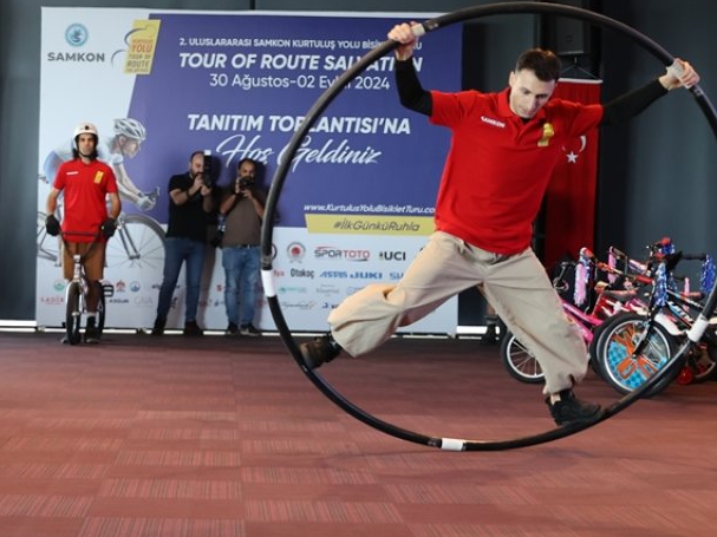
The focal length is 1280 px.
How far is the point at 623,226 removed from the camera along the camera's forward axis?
527 inches

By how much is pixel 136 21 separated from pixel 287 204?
2292 millimetres

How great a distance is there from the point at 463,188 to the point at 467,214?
10 centimetres

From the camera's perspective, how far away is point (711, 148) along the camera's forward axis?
13.4 m

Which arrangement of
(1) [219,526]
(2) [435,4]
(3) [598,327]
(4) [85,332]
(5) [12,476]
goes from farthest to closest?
(2) [435,4], (4) [85,332], (3) [598,327], (5) [12,476], (1) [219,526]

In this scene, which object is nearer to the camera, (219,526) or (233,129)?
(219,526)

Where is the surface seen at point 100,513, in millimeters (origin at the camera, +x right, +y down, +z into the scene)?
(-821, 787, 4007)

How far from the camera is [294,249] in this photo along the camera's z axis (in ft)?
40.1

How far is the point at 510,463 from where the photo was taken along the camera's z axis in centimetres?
545

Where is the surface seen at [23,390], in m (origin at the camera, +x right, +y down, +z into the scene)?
(-1.97, 0.72, 7.36)

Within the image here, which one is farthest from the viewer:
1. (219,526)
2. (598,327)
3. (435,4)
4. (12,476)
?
(435,4)

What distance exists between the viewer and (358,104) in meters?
12.4

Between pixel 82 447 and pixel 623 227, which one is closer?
pixel 82 447

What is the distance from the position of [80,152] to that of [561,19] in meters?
4.90

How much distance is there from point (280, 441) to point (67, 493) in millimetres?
1563

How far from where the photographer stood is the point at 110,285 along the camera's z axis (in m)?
11.8

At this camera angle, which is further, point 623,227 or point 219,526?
point 623,227

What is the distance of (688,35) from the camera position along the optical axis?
44.2 ft

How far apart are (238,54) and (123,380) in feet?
16.8

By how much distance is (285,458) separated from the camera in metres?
5.27

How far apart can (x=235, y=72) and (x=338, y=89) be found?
7.74 meters

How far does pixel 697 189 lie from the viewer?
13409 millimetres

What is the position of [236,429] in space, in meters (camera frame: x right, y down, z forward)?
(-0.58, 0.77, 6.08)
